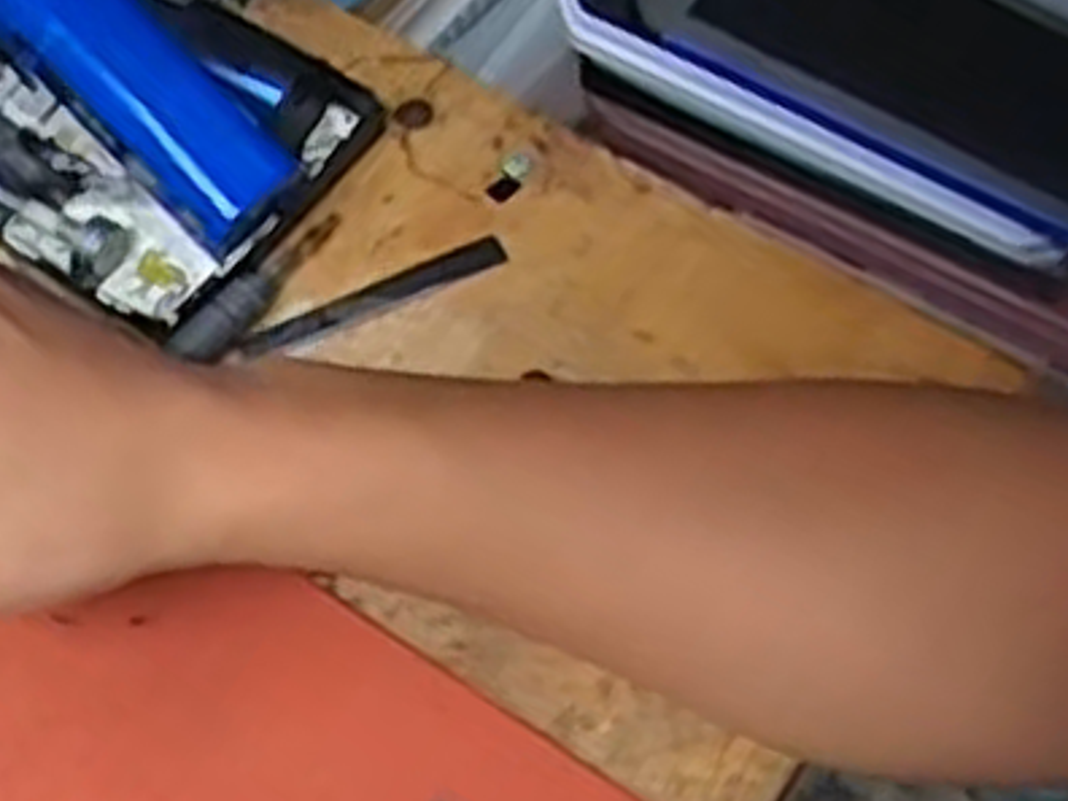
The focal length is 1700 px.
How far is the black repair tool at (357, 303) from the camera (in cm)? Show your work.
Edge pixels: (240, 354), (504, 246)
True span parallel to the image plane ≈ 8.6 cm
Span in the image = √((504 − 240)² + (354 − 246)²) = 285 px
Depth = focal length × true span / span in the image = 1700 × 8.6 / 285 = 51.3 cm
